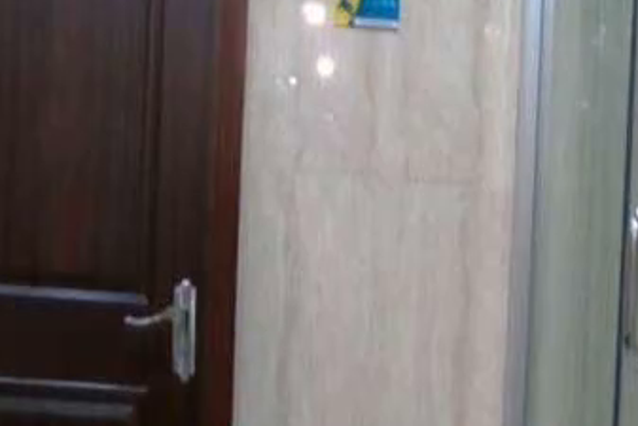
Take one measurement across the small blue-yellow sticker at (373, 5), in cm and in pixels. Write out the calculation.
Physical span ≈ 11.8 cm
Endpoints: (336, 3), (400, 7)
Apparent span = √((400 - 336)² + (7 - 3)²) = 64 px
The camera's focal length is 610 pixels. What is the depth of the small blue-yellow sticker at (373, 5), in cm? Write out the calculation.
Depth = focal length × physical span / apparent span = 610 × 11.8 / 64 = 112.5 cm
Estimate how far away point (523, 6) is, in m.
1.127
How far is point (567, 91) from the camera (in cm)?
110.3
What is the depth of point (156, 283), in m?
1.202
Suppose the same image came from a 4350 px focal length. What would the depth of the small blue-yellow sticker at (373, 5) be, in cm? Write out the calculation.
Depth = focal length × physical span / apparent span = 4350 × 11.8 / 64 = 802.0 cm
